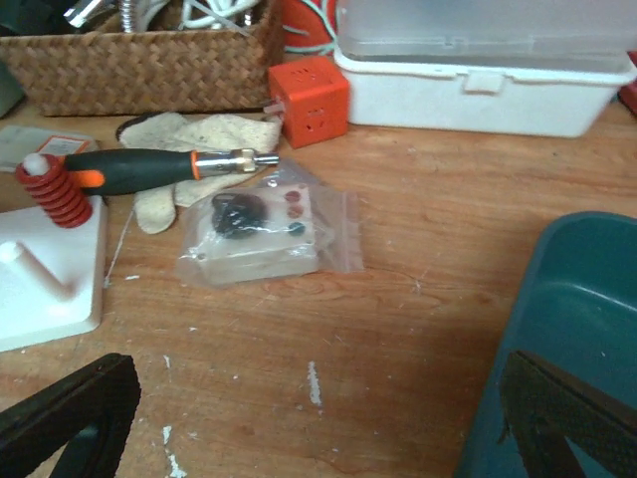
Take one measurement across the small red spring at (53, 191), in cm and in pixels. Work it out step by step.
Physical size ≈ 2.9 cm
Opposite edges: (39, 204), (71, 176)
Size in the image = √((71 - 39)² + (204 - 176)²) = 43 px
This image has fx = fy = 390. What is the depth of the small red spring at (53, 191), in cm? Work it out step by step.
Distance from the camera = focal length · physical size / size in the image = 390 · 2.9 / 43 = 26.3 cm
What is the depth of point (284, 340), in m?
0.259
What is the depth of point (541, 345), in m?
0.252
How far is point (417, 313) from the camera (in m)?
0.271
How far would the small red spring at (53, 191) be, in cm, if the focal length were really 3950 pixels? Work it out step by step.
Distance from the camera = focal length · physical size / size in the image = 3950 · 2.9 / 43 = 266.4 cm
